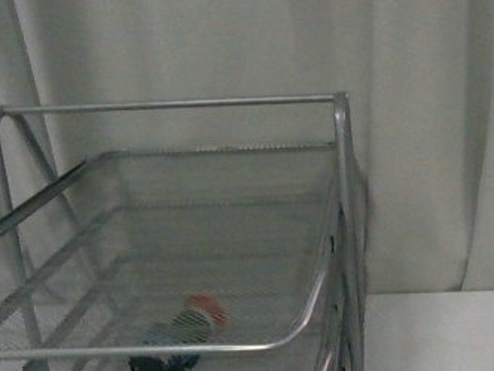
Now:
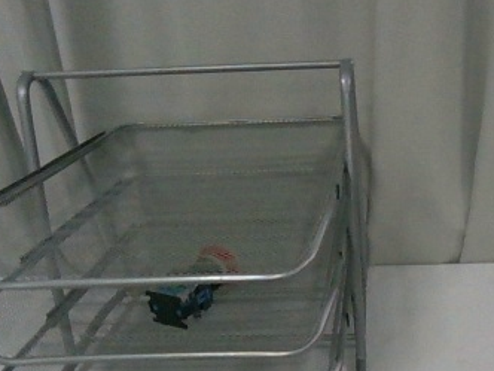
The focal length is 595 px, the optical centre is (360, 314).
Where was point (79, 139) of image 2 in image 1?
[58, 170]
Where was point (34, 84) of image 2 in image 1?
[5, 118]
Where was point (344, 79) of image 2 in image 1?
[338, 114]
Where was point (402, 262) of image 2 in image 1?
[402, 292]
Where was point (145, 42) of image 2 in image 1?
[125, 67]
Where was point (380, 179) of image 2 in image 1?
[378, 207]
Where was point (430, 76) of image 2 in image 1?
[431, 101]
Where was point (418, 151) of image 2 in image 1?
[419, 178]
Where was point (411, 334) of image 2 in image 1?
out of view
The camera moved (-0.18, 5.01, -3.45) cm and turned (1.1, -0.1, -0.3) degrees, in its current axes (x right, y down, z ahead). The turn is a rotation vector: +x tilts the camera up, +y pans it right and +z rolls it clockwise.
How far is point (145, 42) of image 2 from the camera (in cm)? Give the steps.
Same point in image 1: (125, 67)
Lens distortion: small
With the camera's turn undone = (125, 67) rotated by (-1.1, 0.1, 0.3) degrees = (129, 79)
Disparity in y = 79 - 42 = 37 px
Pixels from centre = 79 - 314 = -235 px
Depth = (focal length · move down - pixels from centre · move ahead) / disparity = (595 · 5.01 - (-235) · (-3.45)) / 37 = (2980.95 - 810.75) / 37 = 2170.2 / 37 = 58.7 cm
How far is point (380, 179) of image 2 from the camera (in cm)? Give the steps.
Same point in image 1: (378, 207)
Lens distortion: small
With the camera's turn undone = (378, 207) rotated by (-1.1, 0.1, 0.3) degrees = (380, 219)
Disparity in y = 219 - 179 = 40 px
Pixels from centre = 219 - 314 = -95 px
Depth = (focal length · move down - pixels from centre · move ahead) / disparity = (595 · 5.01 - (-95) · (-3.45)) / 40 = (2980.95 - 327.75) / 40 = 2653.2 / 40 = 66.3 cm
